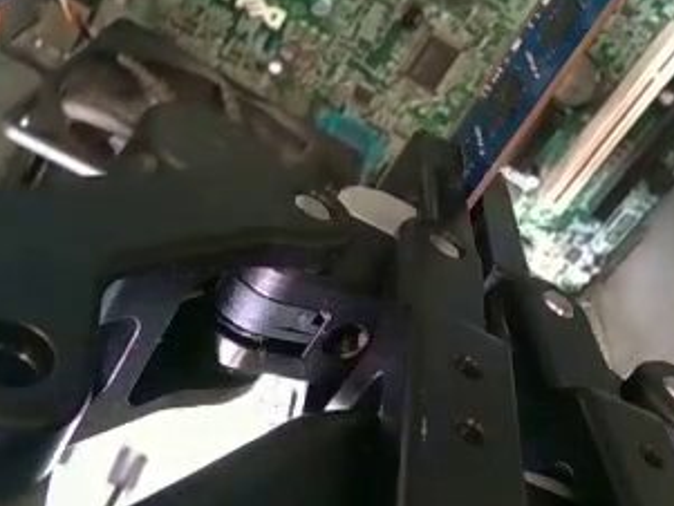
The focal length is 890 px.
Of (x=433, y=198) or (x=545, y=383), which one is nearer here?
(x=545, y=383)

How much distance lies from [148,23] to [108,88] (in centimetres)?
9.8

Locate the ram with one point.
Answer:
(572, 27)

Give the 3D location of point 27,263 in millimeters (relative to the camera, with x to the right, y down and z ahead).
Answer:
(-28, 1, 82)

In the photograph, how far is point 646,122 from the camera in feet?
1.111

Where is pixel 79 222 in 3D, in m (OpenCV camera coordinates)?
(-0.025, -0.003, 0.090)

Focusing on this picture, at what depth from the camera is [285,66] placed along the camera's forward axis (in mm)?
344

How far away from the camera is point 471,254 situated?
0.415 ft

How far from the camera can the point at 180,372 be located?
0.106 meters

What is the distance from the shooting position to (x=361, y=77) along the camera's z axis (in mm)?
345

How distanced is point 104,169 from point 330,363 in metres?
0.124

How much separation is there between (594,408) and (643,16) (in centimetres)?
26.6

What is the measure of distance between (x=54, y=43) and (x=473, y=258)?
0.213 meters

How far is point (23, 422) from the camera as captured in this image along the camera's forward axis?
0.226ft

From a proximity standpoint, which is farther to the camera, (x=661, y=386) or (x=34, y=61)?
(x=34, y=61)

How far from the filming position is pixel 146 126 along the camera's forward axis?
250 millimetres

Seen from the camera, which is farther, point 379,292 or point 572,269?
point 572,269

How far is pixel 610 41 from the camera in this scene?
32.7 cm
